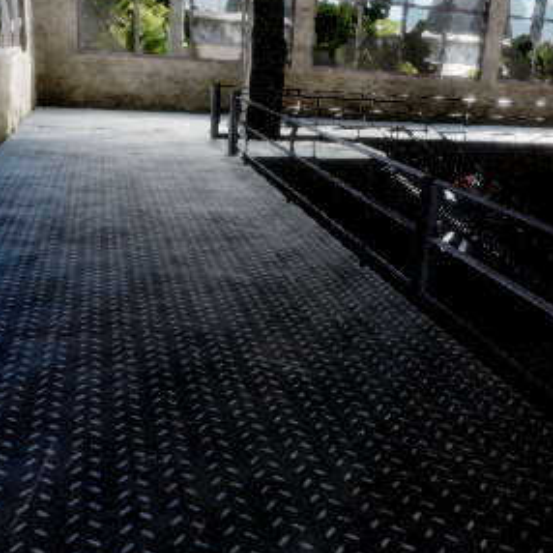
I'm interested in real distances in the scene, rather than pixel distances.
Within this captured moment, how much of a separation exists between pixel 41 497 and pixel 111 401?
0.48 m

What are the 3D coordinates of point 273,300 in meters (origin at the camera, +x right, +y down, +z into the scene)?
(-0.01, 0.11, 3.07)

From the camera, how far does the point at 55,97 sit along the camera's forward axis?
10492mm

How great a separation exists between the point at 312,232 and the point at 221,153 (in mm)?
3246

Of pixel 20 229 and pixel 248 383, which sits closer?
pixel 248 383

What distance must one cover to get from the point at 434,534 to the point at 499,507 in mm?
239

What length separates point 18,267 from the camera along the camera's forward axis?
3312 millimetres

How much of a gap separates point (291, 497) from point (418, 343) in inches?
45.5

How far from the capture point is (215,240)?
13.0ft

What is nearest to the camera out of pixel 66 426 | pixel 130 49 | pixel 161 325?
pixel 66 426

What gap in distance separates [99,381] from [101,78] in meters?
9.40

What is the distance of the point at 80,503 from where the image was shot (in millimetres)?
1702

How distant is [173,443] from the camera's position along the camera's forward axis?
1959mm

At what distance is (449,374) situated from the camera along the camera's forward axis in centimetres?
245

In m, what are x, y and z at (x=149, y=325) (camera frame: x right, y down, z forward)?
(-0.54, 0.20, 2.73)

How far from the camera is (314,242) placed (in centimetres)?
402

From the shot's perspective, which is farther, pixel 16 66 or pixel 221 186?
pixel 16 66

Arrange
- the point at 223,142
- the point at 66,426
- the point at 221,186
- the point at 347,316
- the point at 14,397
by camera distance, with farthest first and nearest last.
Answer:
1. the point at 223,142
2. the point at 221,186
3. the point at 347,316
4. the point at 14,397
5. the point at 66,426

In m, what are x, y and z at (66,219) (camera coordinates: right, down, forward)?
(-1.39, -0.40, 4.21)

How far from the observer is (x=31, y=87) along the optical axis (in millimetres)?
9828

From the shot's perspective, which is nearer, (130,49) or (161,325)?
(161,325)

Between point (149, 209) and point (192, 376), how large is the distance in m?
2.47

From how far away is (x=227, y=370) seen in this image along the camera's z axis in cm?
240
